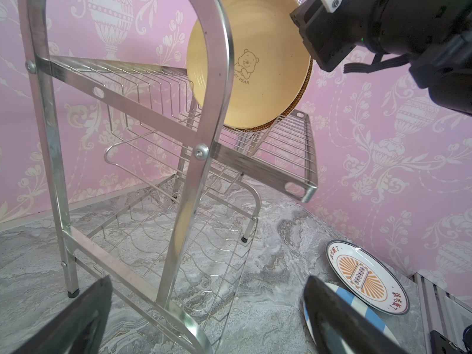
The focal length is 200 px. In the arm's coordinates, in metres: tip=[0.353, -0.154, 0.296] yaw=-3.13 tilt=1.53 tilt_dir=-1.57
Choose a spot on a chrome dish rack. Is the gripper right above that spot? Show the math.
Chrome dish rack: at (200, 152)
Going straight down, the gripper lands: below the image
Error right in the image ~ -0.015 m
Error up in the image ~ 0.057 m
Image right, in the arm's axes = (cos(yaw), sin(yaw)) = (cos(-3.13), sin(-3.13)) = (-1.000, -0.012)
Image up, in the arm's axes = (-sin(yaw), cos(yaw)) = (0.012, -1.000)
Move = error right * image right + error up * image up = -0.015 * (-1.000, -0.012) + 0.057 * (0.012, -1.000) = (0.016, -0.057) m
Goal = tip + move = (0.353, -0.154) + (0.016, -0.057) = (0.369, -0.211) m
Distance to move = sqrt(0.016**2 + (-0.057)**2) = 0.059 m
Lined up (within 0.02 m)? 0.059 >= 0.02, so no
